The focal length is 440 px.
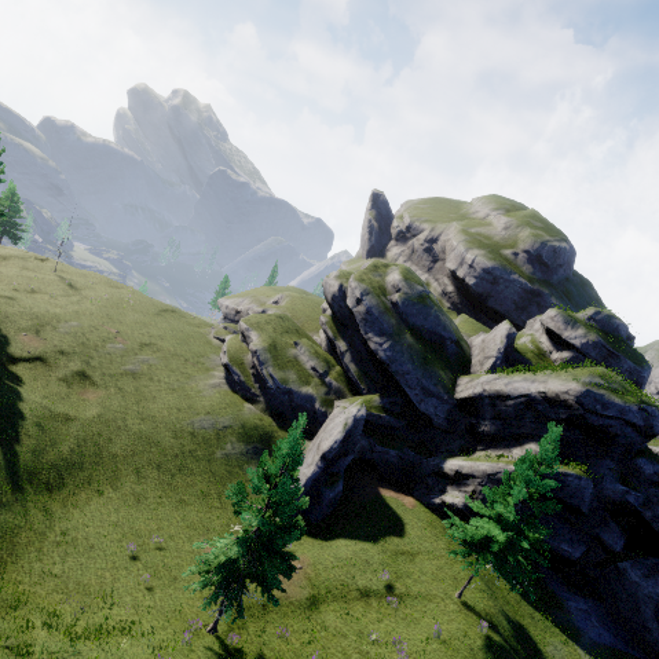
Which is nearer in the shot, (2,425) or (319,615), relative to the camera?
(319,615)

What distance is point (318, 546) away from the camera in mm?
26356

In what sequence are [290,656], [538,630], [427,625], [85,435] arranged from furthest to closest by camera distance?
[85,435] > [538,630] > [427,625] > [290,656]

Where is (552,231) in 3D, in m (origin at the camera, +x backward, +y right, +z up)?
(-62.80, 29.68, 12.68)

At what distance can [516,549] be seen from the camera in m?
20.7

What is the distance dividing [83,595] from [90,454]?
10882 millimetres

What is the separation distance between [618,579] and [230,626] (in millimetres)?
24967

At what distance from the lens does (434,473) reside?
32.4 m

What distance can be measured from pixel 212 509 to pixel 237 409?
9947 mm

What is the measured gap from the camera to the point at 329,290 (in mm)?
42657

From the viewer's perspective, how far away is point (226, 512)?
2808cm

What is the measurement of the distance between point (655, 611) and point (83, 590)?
31.3 m

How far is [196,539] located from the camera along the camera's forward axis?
973 inches

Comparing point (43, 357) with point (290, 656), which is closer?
point (290, 656)

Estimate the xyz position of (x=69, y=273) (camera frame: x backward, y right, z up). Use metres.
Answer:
(-55.14, -33.36, 7.04)

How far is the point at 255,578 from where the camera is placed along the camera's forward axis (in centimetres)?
1671

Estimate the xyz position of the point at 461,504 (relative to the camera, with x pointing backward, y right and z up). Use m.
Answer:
(-29.13, 8.79, -11.80)

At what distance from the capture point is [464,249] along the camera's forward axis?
5907 centimetres

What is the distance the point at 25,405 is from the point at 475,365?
3338cm

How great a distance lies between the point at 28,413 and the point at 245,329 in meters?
20.4

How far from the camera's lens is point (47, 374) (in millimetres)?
32711

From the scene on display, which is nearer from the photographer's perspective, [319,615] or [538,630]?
[319,615]

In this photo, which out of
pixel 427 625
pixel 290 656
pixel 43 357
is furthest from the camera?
pixel 43 357
